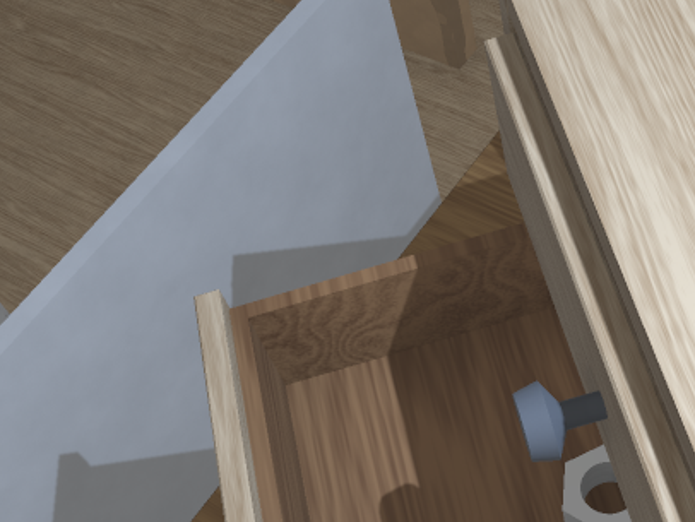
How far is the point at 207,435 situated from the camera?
3.723 ft

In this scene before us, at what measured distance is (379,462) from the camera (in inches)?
21.11

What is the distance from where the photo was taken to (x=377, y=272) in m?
0.524

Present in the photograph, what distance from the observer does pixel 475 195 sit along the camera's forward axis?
1.016m
